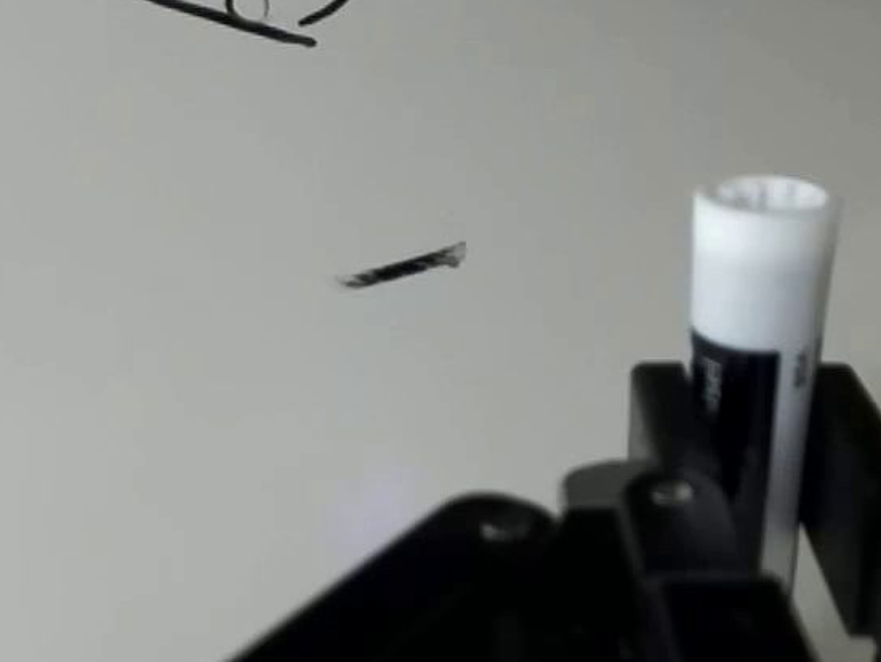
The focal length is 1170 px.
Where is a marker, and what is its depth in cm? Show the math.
Pixel: (763, 250)
Edges: (691, 368), (813, 383)
Size in pixels = √((813 − 691)² + (383 − 368)²) = 123 px
Physical size ≈ 1.6 cm
Distance = focal length × physical size / size in pixels = 1170 × 1.6 / 123 = 15.2 cm
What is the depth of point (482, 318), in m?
0.264
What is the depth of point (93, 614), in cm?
20.0
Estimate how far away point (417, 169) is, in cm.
29.4
